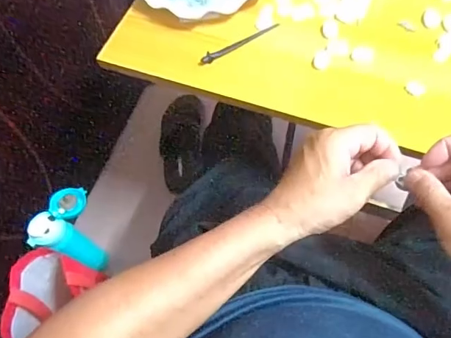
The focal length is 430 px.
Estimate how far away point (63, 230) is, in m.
0.812
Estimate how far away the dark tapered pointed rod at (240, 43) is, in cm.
50.4
